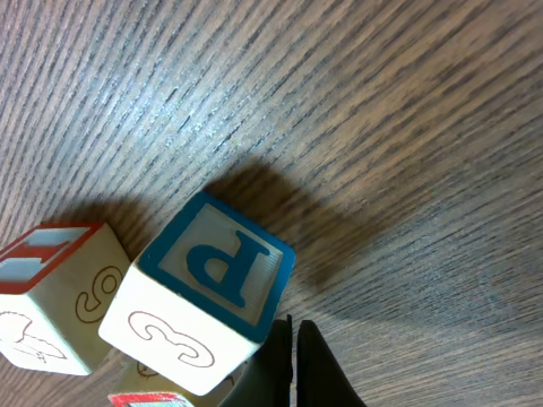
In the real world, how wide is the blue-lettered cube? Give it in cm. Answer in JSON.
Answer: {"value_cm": 3.0}
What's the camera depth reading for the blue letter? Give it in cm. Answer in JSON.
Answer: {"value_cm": 7.9}
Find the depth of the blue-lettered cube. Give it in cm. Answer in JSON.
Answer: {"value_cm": 7.4}
